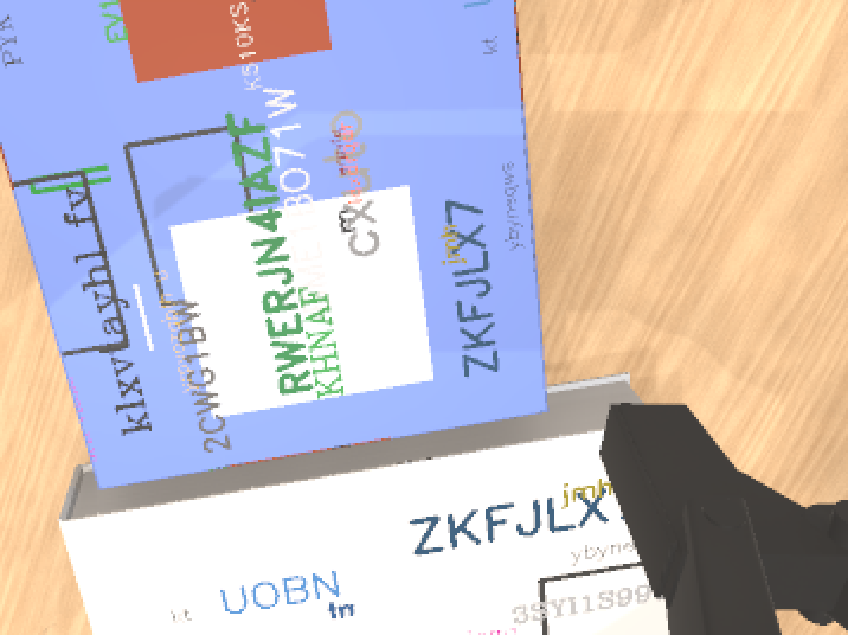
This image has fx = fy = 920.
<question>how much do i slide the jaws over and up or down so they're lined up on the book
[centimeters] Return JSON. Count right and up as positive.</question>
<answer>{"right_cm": 3.0, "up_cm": -11.4}</answer>
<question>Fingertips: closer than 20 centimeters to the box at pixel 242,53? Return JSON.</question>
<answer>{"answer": true}</answer>
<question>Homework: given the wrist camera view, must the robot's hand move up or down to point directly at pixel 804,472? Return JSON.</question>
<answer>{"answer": "down"}</answer>
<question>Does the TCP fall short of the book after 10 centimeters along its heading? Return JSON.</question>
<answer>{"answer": false}</answer>
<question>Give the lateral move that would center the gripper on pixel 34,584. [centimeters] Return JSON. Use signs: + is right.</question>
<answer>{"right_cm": -7.6}</answer>
